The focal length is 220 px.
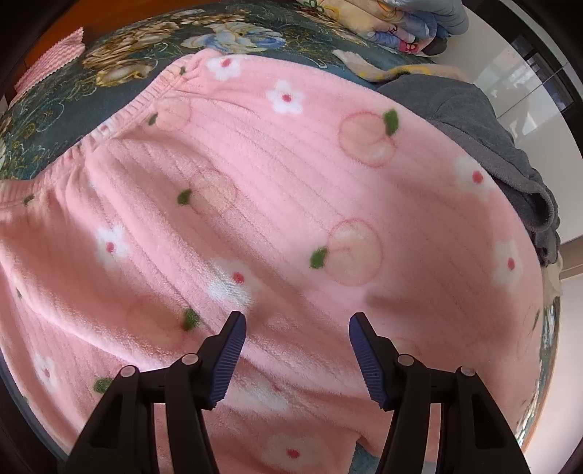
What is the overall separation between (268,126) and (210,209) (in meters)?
0.079

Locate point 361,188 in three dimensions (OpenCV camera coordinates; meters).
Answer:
(0.046, -0.046, 0.143)

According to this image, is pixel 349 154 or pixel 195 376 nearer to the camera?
pixel 195 376

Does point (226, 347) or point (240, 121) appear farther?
point (240, 121)

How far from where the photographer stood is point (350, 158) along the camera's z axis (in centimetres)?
14.5

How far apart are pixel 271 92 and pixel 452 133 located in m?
0.158

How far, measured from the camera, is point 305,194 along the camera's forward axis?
147 mm

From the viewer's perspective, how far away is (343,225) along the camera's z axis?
0.144 meters

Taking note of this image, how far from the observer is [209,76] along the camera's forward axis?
0.507ft

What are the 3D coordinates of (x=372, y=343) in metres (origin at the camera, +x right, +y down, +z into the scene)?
(0.033, 0.037, 0.086)

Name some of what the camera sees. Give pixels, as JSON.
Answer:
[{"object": "dark grey garment", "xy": [484, 131]}, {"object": "dark green floral bedspread", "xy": [58, 109]}, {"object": "pink cloth", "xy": [50, 58]}]

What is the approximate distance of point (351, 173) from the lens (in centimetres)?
14.5

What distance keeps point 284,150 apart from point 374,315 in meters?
0.132

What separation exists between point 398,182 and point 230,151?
0.125 m

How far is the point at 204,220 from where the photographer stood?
0.141 meters

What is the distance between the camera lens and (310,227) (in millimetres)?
146

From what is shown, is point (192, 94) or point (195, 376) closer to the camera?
point (195, 376)

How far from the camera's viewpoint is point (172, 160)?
5.67 inches
